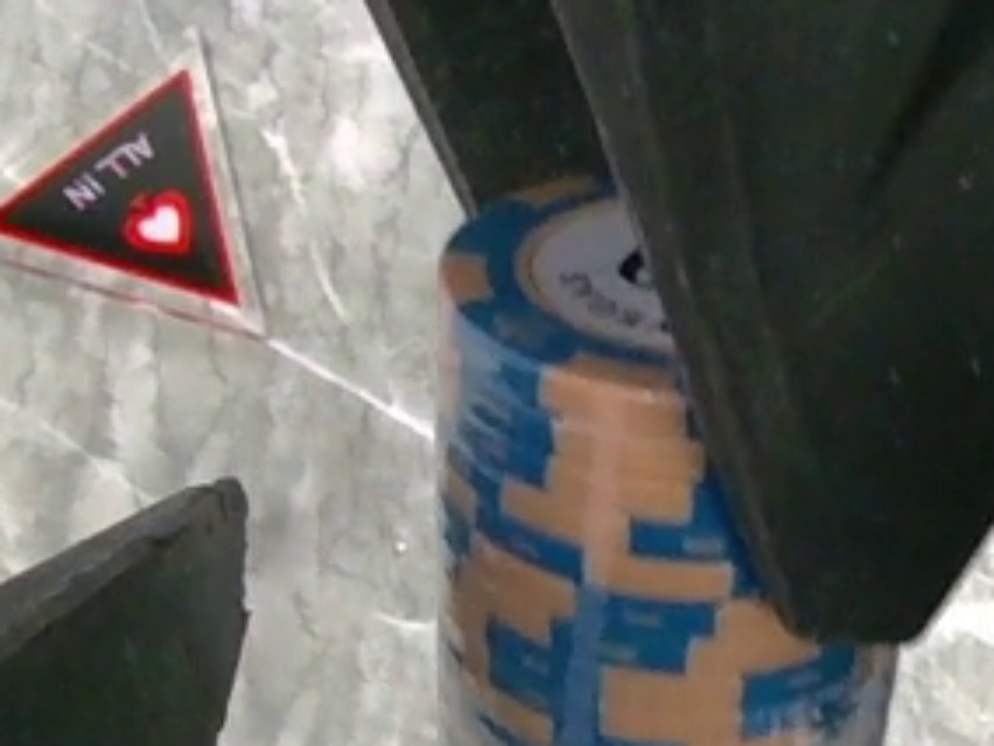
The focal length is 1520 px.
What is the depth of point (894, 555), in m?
0.10
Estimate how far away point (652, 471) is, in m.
0.10
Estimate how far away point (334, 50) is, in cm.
34.2
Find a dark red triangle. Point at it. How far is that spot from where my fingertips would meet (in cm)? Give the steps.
Where the fingertips would meet: at (651, 531), depth ~ 14.9 cm
Dark red triangle: at (113, 211), depth ~ 31.7 cm
Forward = object depth - fingertip depth = 31.7 - 14.9 = 16.8 cm
Right of the fingertips ~ -12.0 cm
Down from the fingertips ~ -4.7 cm
Distance = sqrt(forward**2 + right**2 + down**2) = sqrt(16.8**2 + (-12.0)**2 + (-4.7)**2) = 21.2 cm
